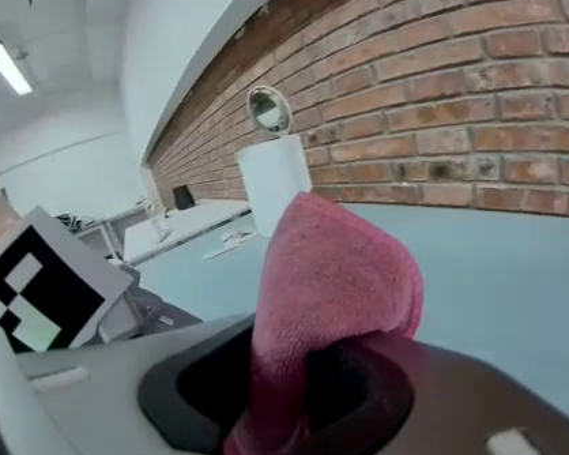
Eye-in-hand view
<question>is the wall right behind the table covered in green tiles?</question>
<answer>no, it's made of reddish-brown bricks.</answer>
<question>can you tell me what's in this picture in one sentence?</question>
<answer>a gripper is holding a pink cloth over a light blue table, with a brick wall, a small round mirror and a white room behind it.</answer>
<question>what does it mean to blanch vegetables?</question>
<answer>boil them briefly, then cool in ice water</answer>
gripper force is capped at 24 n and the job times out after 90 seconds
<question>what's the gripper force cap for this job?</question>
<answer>24 n</answer>
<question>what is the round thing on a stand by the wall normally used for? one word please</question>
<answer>reflection</answer>
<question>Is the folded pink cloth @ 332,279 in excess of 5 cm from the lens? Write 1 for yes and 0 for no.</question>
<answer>1</answer>
